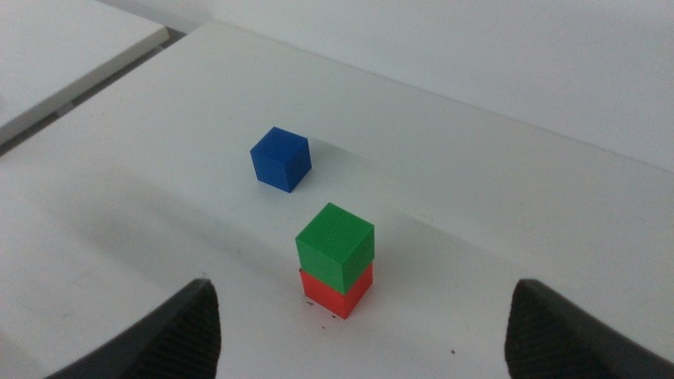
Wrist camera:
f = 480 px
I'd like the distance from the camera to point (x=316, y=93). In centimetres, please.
About 69.6 cm
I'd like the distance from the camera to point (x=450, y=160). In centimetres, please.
About 59.8 cm
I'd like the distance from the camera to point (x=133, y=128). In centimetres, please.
About 66.5 cm
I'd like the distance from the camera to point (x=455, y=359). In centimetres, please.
About 43.7 cm
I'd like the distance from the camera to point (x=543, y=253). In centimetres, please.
About 50.6 cm
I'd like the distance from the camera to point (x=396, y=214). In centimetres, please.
About 54.7 cm
